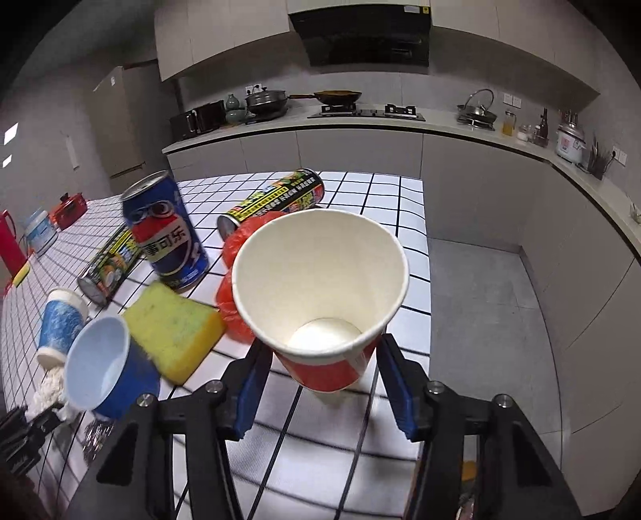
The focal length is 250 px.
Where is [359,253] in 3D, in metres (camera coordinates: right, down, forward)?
(0.018, -0.011, 0.121)

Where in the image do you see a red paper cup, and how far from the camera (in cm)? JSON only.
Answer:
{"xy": [321, 288], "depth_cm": 13.9}

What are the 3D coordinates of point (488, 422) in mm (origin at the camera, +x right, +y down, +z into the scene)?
(55, 49, 58)

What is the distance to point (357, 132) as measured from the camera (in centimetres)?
124.4

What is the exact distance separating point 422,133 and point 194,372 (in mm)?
1461

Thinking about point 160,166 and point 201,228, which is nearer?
point 201,228

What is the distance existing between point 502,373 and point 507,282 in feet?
2.163

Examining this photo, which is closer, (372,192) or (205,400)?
(205,400)

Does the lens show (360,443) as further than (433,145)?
No

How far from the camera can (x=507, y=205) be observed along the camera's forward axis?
1.218m

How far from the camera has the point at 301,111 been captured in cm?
160.6

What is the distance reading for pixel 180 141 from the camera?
65.98 inches

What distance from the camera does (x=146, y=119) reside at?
1418mm

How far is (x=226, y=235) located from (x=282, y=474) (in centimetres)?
22.2

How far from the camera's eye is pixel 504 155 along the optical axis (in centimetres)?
101.3

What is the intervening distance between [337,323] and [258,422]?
0.268 ft

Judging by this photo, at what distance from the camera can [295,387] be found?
150mm

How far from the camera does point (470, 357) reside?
3.221 feet
